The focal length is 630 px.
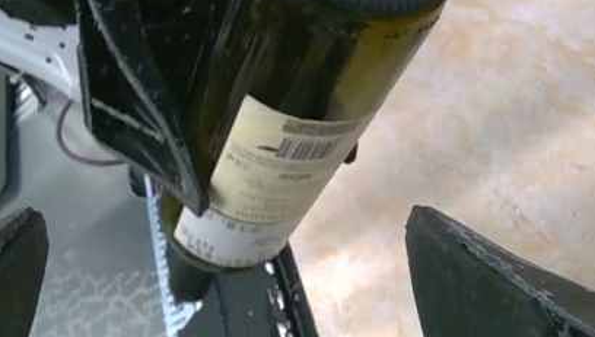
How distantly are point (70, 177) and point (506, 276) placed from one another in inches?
30.34

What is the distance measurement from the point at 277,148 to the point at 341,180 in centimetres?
32.3

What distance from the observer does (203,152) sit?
10.30 inches

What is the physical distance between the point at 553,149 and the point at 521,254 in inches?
3.10

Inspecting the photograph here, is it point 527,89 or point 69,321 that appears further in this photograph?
point 69,321

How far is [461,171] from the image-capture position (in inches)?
19.53

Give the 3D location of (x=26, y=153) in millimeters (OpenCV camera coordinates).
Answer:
(-397, -21, 894)

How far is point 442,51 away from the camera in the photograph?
0.550 metres

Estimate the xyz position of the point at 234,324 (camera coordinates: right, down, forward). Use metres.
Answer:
(-0.057, 0.136, 0.560)

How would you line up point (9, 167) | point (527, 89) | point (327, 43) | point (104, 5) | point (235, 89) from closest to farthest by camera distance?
1. point (327, 43)
2. point (235, 89)
3. point (104, 5)
4. point (527, 89)
5. point (9, 167)

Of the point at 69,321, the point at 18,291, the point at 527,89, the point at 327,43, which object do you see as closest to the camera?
the point at 18,291

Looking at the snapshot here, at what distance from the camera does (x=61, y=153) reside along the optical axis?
83.6 centimetres

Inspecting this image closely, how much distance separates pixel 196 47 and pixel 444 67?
0.949 ft

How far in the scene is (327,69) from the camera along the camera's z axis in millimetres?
208

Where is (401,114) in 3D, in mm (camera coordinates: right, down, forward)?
(88, -47, 549)

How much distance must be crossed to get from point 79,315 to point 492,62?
492mm

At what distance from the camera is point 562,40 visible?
490mm

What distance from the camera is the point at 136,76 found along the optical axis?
0.258 m

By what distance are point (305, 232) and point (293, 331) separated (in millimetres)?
85

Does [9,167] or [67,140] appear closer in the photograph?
[67,140]

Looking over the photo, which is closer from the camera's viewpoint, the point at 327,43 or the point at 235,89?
the point at 327,43

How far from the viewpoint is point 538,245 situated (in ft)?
1.455

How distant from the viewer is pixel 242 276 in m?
0.577
